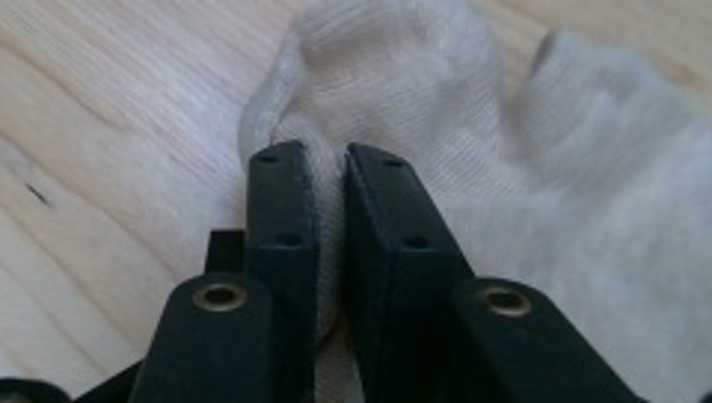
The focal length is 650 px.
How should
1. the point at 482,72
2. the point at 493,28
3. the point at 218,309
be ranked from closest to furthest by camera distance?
the point at 218,309
the point at 482,72
the point at 493,28

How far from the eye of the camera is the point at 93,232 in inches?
4.52

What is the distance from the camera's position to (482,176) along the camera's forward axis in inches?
4.72

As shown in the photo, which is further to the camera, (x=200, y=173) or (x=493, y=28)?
(x=493, y=28)

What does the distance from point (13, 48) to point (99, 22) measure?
0.062 feet

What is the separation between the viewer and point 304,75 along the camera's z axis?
0.117m

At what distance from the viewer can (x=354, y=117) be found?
4.59 inches

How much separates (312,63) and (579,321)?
0.204ft

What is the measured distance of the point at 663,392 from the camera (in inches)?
4.08

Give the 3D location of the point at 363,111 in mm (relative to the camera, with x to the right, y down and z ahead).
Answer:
(1, -16, 117)

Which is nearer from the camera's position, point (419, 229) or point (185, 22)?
point (419, 229)

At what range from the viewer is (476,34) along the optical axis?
0.129 m

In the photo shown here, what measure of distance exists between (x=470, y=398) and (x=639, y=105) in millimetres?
86

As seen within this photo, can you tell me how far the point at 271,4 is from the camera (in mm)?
144

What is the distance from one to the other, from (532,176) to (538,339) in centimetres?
5.8

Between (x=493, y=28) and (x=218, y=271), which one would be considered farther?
(x=493, y=28)

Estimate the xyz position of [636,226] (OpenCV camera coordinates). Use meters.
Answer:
(0.047, 0.004, 0.117)

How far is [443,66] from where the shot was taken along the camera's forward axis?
0.400 feet

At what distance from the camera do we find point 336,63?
11.9 centimetres

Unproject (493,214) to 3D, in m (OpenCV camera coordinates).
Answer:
(0.023, 0.002, 0.115)

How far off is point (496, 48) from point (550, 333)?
0.262ft

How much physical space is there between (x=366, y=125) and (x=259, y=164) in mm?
28

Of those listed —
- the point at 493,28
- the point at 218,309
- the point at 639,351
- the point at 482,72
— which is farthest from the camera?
the point at 493,28
